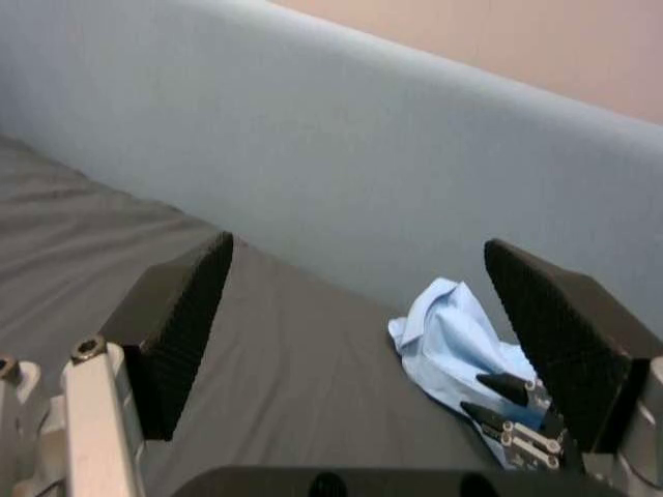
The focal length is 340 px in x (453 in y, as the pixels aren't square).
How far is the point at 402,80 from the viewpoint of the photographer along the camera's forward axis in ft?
1.972

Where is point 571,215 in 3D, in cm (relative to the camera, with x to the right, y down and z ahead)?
(43.5, -4.6, 59.7)

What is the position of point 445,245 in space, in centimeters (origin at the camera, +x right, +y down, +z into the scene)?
(23.0, -0.7, 65.7)

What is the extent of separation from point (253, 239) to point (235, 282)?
0.690 feet

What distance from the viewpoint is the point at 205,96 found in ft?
2.238

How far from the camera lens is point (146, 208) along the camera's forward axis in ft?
2.191

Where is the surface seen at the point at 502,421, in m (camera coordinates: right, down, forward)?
(0.198, 0.145, 0.378)

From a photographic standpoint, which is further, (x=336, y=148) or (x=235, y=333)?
(x=336, y=148)

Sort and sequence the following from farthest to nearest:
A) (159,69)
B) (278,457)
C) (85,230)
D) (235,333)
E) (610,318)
1. (159,69)
2. (85,230)
3. (235,333)
4. (278,457)
5. (610,318)

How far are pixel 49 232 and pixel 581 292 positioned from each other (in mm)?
666

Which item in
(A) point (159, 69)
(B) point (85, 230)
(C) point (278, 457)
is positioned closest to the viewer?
(C) point (278, 457)

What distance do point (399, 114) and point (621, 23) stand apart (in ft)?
1.407

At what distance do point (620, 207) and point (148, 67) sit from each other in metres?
0.911

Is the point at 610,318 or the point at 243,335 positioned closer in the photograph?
the point at 610,318

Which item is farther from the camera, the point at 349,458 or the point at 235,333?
the point at 235,333

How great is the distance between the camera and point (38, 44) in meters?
0.726

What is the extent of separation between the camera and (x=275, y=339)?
45.5 centimetres

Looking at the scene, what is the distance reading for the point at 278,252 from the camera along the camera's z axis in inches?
29.10

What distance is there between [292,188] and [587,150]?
53.3 centimetres

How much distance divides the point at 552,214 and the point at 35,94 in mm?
1107

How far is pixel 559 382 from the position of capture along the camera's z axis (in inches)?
3.64

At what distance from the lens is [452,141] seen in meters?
0.608

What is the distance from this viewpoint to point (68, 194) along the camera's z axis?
2.077ft
